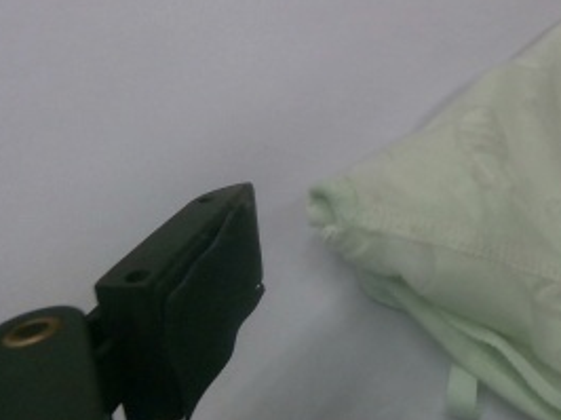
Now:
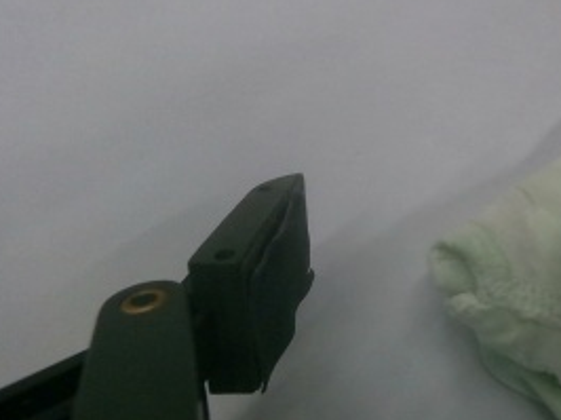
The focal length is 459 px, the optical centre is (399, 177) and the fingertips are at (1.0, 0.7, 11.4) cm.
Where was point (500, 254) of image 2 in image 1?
[351, 189]
